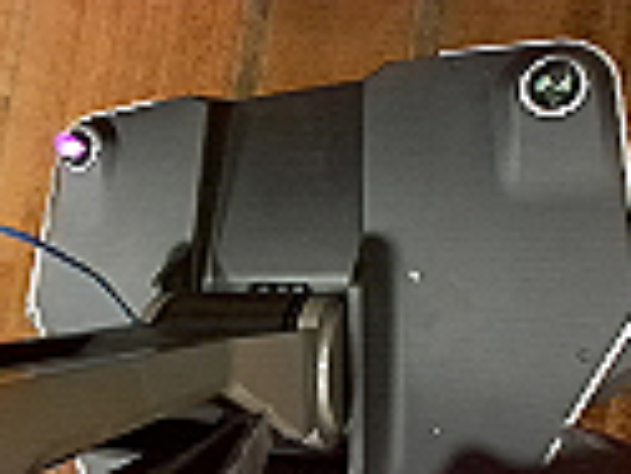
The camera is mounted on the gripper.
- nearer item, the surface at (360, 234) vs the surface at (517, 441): the surface at (517, 441)
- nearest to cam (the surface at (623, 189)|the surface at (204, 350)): the surface at (204, 350)
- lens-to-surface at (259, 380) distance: 300 mm
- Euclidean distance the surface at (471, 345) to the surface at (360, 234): 139 mm
